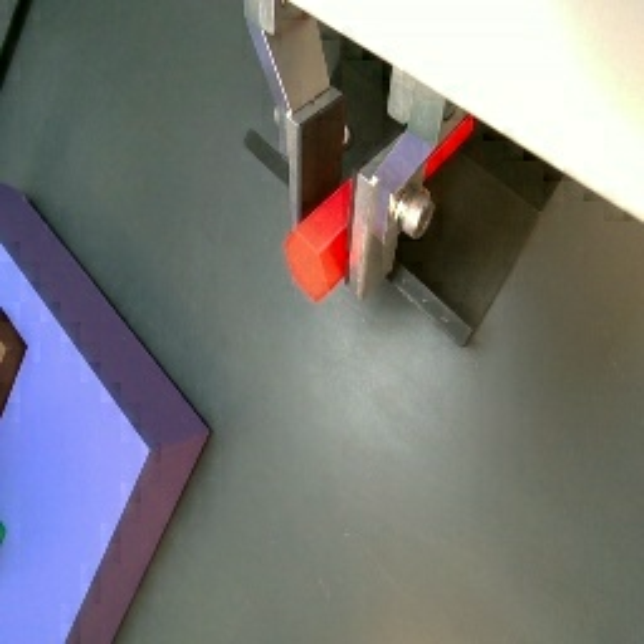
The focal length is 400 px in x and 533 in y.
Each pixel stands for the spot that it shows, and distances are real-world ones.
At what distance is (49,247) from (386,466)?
25.4cm

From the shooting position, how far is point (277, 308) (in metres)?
0.230

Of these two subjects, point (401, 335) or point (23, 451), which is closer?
point (401, 335)

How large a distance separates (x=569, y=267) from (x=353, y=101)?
0.123m

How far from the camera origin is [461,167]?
0.190 m

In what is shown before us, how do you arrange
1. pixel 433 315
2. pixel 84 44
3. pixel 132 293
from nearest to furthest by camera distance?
1. pixel 433 315
2. pixel 132 293
3. pixel 84 44

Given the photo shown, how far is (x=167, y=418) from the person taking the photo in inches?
8.69

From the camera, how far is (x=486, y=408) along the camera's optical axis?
18.8 centimetres

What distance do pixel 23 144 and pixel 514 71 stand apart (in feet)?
1.245

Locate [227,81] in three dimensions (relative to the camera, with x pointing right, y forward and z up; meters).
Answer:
(-0.055, 0.249, 0.116)

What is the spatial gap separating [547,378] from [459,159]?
88 millimetres

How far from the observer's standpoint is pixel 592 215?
0.176m

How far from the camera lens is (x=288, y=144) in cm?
13.6

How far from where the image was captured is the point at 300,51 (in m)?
0.125

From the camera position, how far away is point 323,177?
0.484ft

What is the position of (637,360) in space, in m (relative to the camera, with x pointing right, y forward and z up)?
(0.139, 0.168, -0.012)

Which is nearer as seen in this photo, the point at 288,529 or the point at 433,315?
the point at 433,315

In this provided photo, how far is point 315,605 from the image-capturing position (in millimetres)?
215

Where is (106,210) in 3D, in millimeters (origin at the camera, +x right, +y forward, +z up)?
(-150, 282, 62)

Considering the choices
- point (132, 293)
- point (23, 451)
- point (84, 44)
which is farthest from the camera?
point (84, 44)

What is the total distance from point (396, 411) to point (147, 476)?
0.131 m

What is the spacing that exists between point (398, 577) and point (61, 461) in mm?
187

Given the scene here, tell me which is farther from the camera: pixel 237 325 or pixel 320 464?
pixel 237 325
